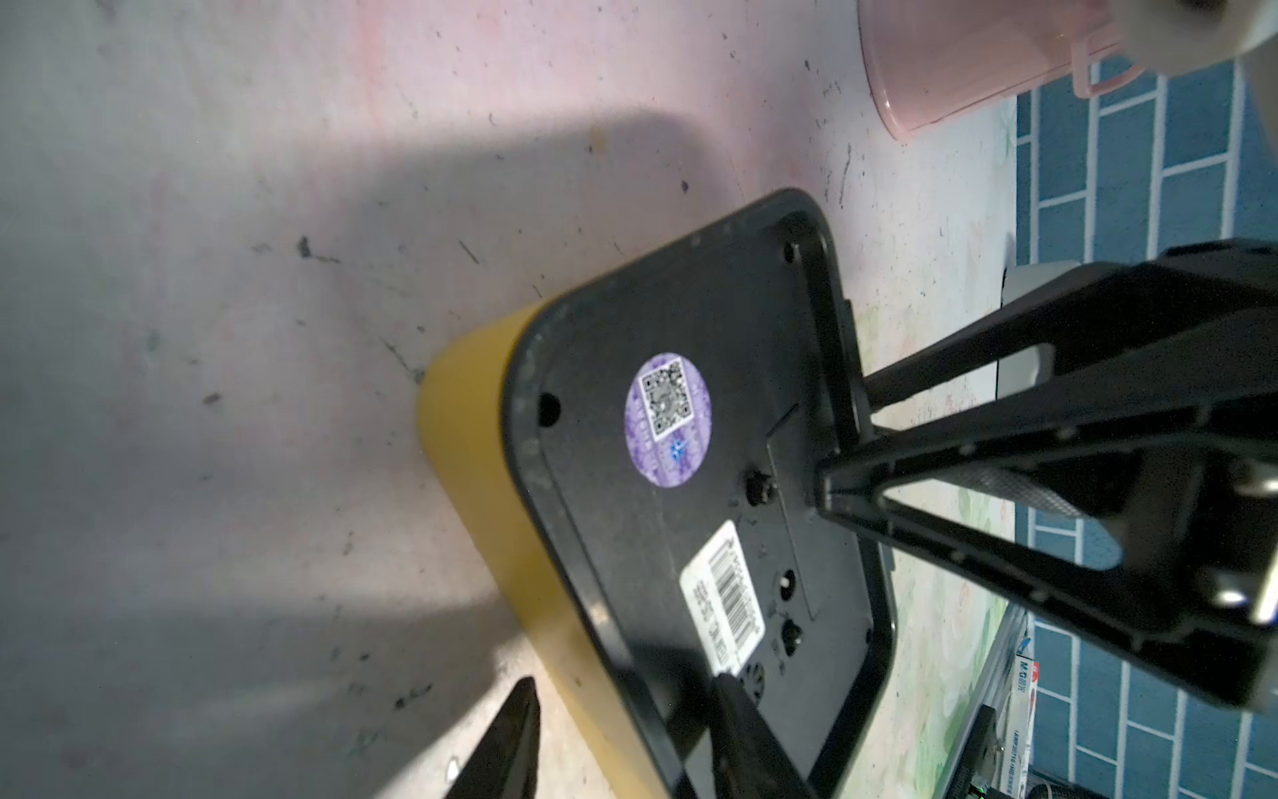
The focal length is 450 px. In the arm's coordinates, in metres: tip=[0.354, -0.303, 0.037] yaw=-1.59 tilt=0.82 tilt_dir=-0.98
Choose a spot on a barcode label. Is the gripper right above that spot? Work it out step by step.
Barcode label: at (729, 608)
Going straight down, the gripper lands at: (626, 676)
Gap right in the picture ≈ 0.018 m
Gap up in the picture ≈ 0.013 m
Picture right, in the arm's axes = (cos(yaw), sin(yaw)) = (cos(-1.59), sin(-1.59)) = (-0.019, -1.000)
Picture up, in the arm's axes = (-sin(yaw), cos(yaw)) = (1.000, -0.019)
Move = gap right × picture right + gap up × picture up = 0.018 × (-0.019, -1.000) + 0.013 × (1.000, -0.019) = (0.013, -0.018) m
New position = tip + move = (0.354, -0.303) + (0.013, -0.018) = (0.367, -0.321) m
Distance to move = √(0.013² + (-0.018)²) = 0.022 m
Lined up (within 0.02 m)? 0.022 ≥ 0.02, so no
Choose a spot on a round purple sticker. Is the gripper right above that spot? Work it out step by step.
Round purple sticker: at (667, 419)
Going straight down, the gripper lands at: (626, 676)
Gap right in the picture ≈ 0.000 m
Gap up in the picture ≈ 0.052 m
Picture right, in the arm's axes = (cos(yaw), sin(yaw)) = (cos(-1.59), sin(-1.59)) = (-0.019, -1.000)
Picture up, in the arm's axes = (-sin(yaw), cos(yaw)) = (1.000, -0.019)
Move = gap right × picture right + gap up × picture up = 0.000 × (-0.019, -1.000) + 0.052 × (1.000, -0.019) = (0.052, -0.001) m
New position = tip + move = (0.354, -0.303) + (0.052, -0.001) = (0.406, -0.304) m
Distance to move = √(0.052² + (-0.001)²) = 0.052 m
Lined up (within 0.02 m)? 0.052 ≥ 0.02, so no
